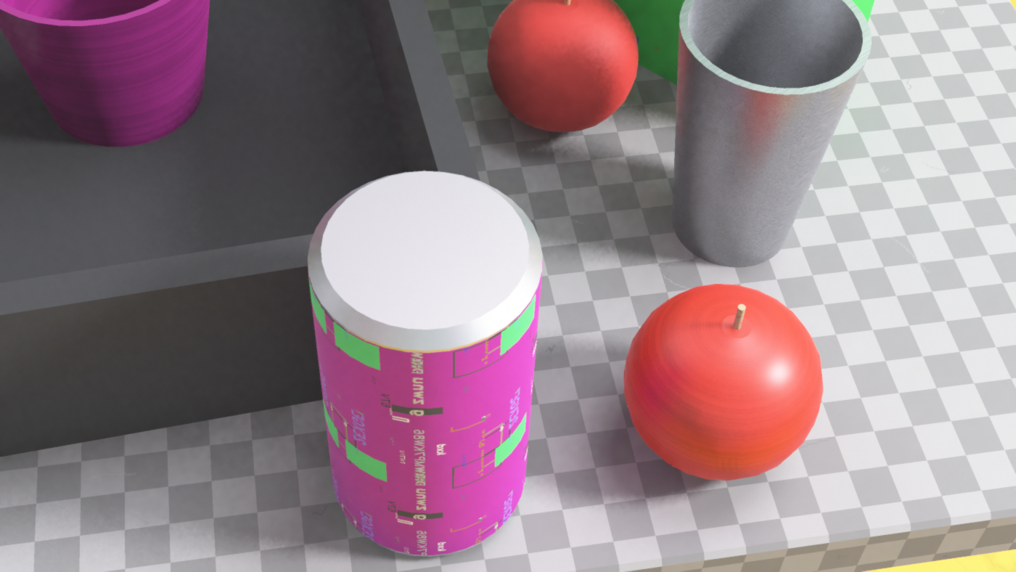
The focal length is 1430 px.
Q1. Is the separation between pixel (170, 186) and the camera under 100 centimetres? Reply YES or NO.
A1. YES

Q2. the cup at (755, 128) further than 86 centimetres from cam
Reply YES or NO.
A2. NO

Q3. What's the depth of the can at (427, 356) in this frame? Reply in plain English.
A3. The can at (427, 356) sits about 38.3 centimetres away.

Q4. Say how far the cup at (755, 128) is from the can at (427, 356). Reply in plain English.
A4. That's roughly 16.7 centimetres.

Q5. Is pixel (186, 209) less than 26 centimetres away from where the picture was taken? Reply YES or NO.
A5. NO

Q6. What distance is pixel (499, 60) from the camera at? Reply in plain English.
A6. 57.2 centimetres, roughly.

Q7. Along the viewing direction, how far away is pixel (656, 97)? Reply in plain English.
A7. It's roughly 61.6 centimetres from the lens.

